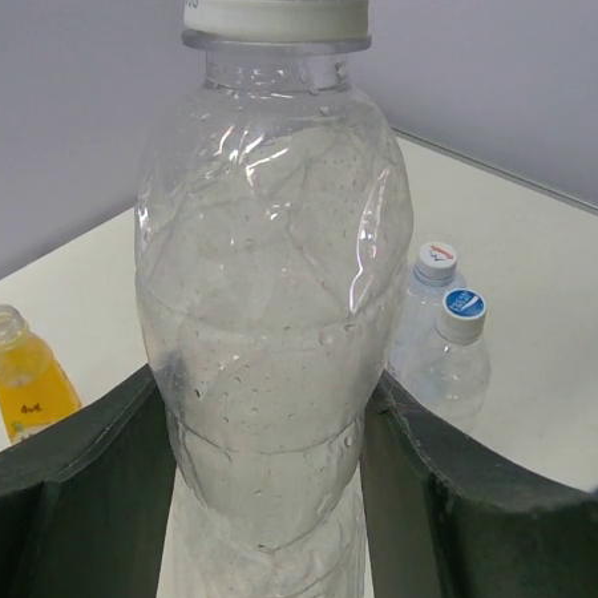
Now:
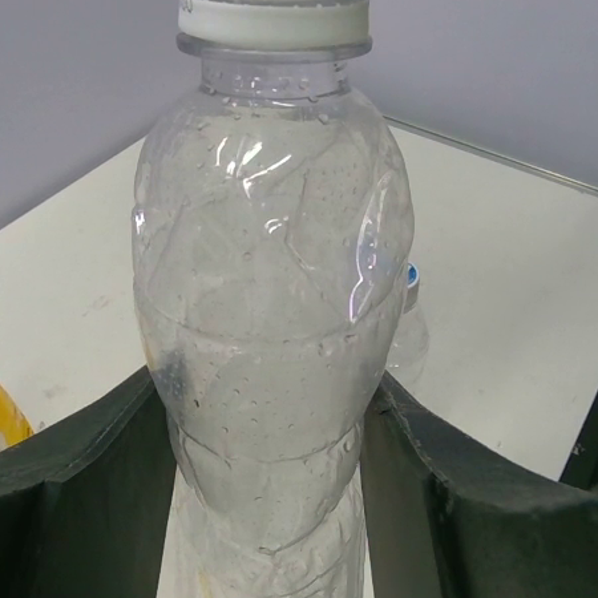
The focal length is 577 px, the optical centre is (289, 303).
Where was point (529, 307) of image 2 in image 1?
[597, 354]
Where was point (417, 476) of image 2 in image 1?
on the gripper
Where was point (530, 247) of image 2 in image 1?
out of view
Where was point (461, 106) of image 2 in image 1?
[538, 148]
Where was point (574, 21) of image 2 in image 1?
out of view
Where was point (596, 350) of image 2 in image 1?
out of view
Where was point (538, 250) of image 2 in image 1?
out of view
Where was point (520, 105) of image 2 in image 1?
out of view
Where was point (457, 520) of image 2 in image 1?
on the gripper
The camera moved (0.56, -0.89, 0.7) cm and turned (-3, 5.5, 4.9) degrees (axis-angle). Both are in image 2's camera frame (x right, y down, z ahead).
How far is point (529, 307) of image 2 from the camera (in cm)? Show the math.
Same point in image 1: (597, 354)
Lens distortion: small
Corrected for the turn = (597, 354) rotated by (3, -5.5, -4.9) degrees = (530, 299)
Shift in y = 299 - 307 = -8 px, too small to triangulate
Depth by eye ~ 63.8 cm
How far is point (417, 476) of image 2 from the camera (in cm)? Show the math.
Same point in image 1: it moves with the camera, so can't triangulate
Depth by eye ~ 7.6 cm
